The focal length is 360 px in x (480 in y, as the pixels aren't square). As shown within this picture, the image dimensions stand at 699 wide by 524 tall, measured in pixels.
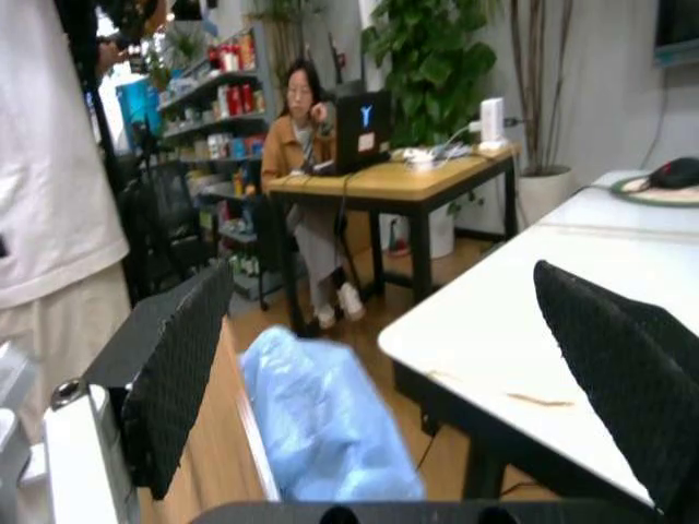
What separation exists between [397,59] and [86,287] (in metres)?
2.385

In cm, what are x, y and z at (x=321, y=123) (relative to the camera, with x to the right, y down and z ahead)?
(-14.3, -56.9, 190.4)

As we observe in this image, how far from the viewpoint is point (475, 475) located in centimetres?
41.9

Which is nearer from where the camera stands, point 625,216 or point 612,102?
point 625,216

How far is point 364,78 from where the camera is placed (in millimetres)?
3243

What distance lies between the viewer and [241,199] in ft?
8.688

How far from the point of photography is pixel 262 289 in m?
2.601

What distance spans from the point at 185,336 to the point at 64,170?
73.2cm

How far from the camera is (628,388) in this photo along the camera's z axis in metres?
0.082

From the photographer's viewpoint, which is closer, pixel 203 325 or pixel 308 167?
pixel 203 325

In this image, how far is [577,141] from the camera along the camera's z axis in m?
2.351

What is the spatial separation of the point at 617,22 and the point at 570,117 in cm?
44.9

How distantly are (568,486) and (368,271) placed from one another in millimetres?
2540

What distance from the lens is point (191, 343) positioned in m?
0.092

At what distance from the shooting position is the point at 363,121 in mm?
1614

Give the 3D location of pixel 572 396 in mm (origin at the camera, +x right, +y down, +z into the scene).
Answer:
(187, 83, 292)

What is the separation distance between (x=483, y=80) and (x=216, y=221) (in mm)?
2299

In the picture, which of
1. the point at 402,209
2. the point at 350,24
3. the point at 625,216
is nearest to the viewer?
the point at 625,216

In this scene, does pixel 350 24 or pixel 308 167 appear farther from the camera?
pixel 350 24

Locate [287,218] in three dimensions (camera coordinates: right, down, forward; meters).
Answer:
(-0.325, -0.185, 1.902)

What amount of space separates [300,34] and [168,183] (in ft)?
5.867

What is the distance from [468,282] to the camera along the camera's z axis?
490 mm

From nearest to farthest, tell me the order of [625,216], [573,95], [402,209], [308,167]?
[625,216] → [402,209] → [308,167] → [573,95]
